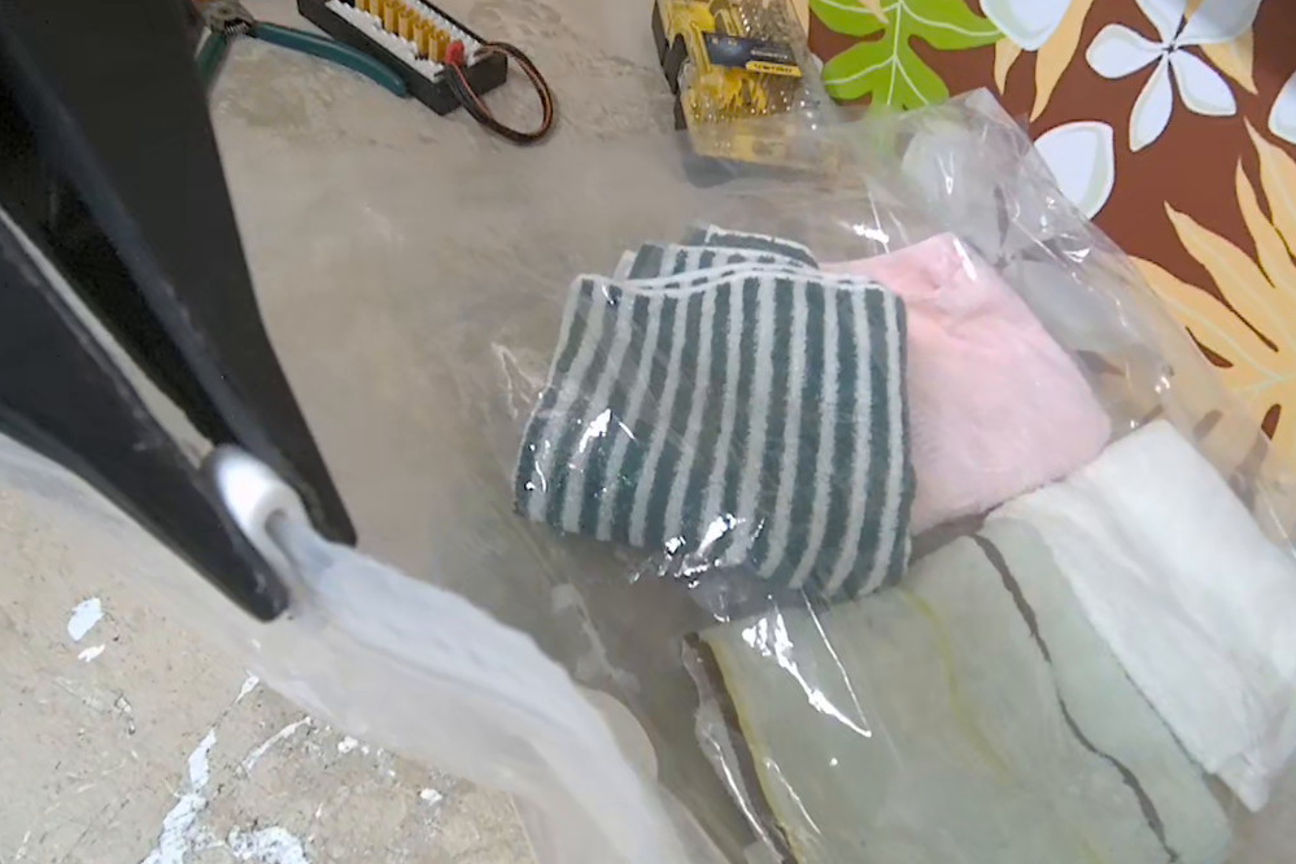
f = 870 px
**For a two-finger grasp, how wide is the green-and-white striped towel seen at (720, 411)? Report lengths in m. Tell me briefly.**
The physical width of the green-and-white striped towel seen at (720, 411) comes out to 0.179 metres.

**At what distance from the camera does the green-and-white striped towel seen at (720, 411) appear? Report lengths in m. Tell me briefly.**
The distance from the camera to the green-and-white striped towel seen at (720, 411) is 0.427 metres.

